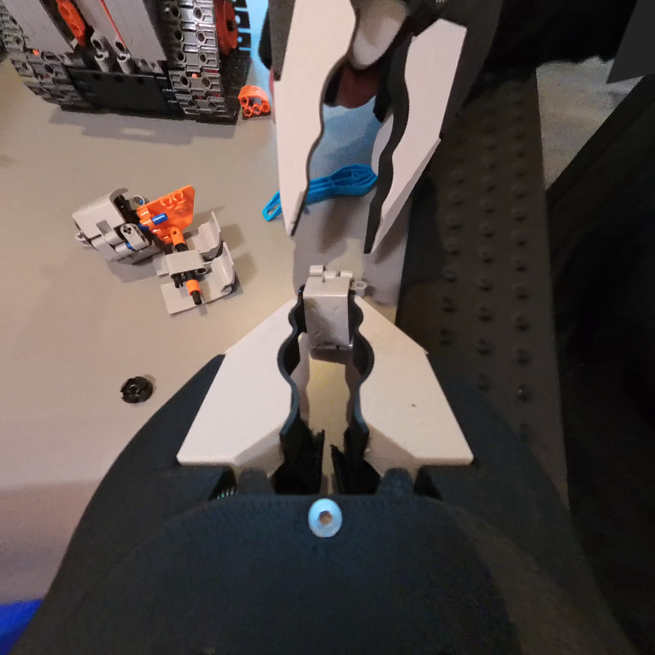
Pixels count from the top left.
> For my depth test, please say which of pixel (5, 153) and pixel (450, 412) is the farther object.
pixel (5, 153)
> i need the depth for pixel (586, 373)
17.2 cm
> What is the Euclidean distance between pixel (225, 203) and pixel (450, 412)?
21.7 cm
> Figure out the depth difference between pixel (225, 203) and the closer pixel (18, 519)
7.3 cm
> How far from pixel (286, 335) is pixel (5, 153)?
30.5 cm
